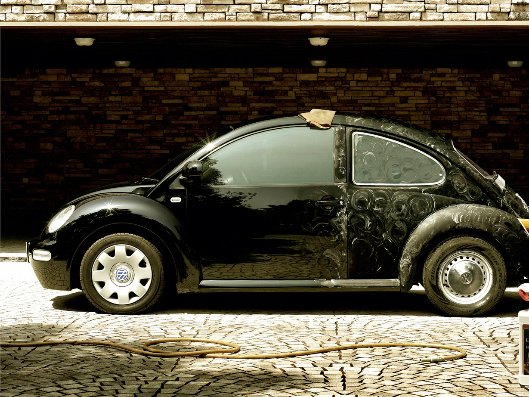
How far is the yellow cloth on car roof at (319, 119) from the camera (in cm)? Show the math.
Edge pixels: (298, 114), (332, 119)
Real size: about 32.6 cm
Size in the image = sqrt((332 - 298)^2 + (119 - 114)^2) = 34 px
Focal length: about 720 px
Distance = focal length * real size / size in the image = 720 * 32.6 / 34 = 690.4 cm
